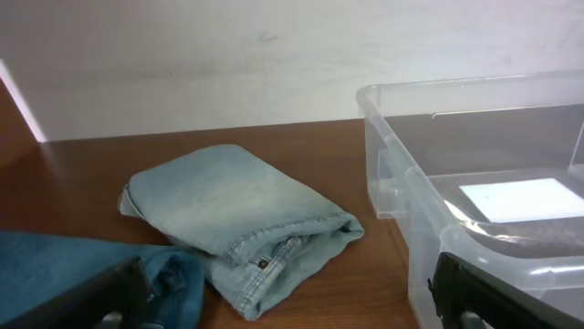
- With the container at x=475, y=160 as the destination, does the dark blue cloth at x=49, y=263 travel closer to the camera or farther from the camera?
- farther
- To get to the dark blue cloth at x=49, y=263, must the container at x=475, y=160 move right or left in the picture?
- left
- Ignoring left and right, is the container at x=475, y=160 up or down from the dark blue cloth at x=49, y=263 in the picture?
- up
